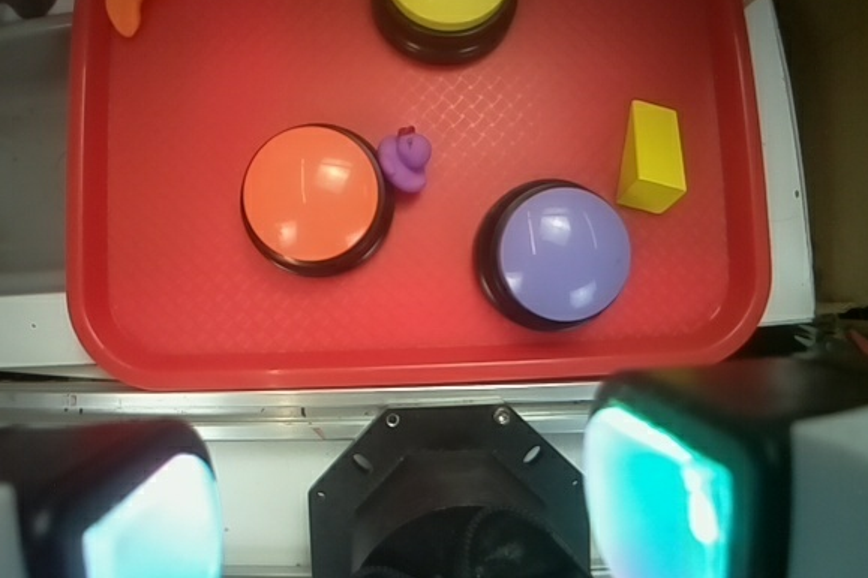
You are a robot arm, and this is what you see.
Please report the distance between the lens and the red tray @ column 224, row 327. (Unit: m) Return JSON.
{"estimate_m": 0.283}

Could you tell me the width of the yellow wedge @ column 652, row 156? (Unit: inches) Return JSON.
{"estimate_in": 1.3}

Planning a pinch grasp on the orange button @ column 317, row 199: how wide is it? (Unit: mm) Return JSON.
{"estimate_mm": 77}

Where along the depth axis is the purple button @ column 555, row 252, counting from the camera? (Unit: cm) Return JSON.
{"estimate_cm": 25.8}

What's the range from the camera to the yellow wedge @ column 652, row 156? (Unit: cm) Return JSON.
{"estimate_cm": 28.0}

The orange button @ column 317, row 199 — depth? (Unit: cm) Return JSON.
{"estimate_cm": 25.5}

